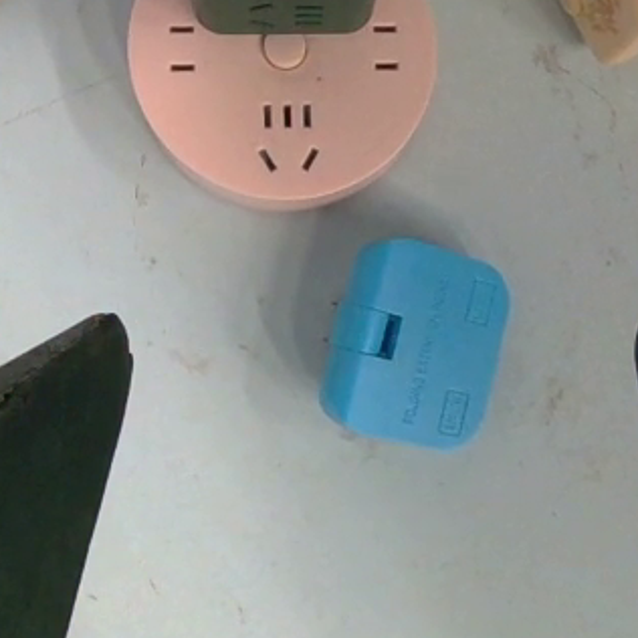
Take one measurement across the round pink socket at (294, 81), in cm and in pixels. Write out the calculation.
Real size ≈ 9.8 cm
Edge pixels: (132, 81), (435, 81)
Size in the image = 435 - 132 = 303 px
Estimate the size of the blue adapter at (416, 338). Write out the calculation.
Real size ≈ 6.3 cm
Edge pixels: (392, 438), (439, 248)
Size in the image = √((439 - 392)² + (438 - 248)²) = 196 px
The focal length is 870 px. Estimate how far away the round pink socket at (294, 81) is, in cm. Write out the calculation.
Depth = focal length × real size / size in the image = 870 × 9.8 / 303 = 28.1 cm
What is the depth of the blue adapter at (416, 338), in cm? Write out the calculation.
Depth = focal length × real size / size in the image = 870 × 6.3 / 196 = 28.0 cm
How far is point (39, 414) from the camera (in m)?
0.111
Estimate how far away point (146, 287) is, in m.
0.298
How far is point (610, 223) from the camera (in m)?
0.324
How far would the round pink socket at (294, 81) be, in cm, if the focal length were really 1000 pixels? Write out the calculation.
Depth = focal length × real size / size in the image = 1000 × 9.8 / 303 = 32.3 cm
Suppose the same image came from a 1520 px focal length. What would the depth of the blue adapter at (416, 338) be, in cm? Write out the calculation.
Depth = focal length × real size / size in the image = 1520 × 6.3 / 196 = 48.9 cm
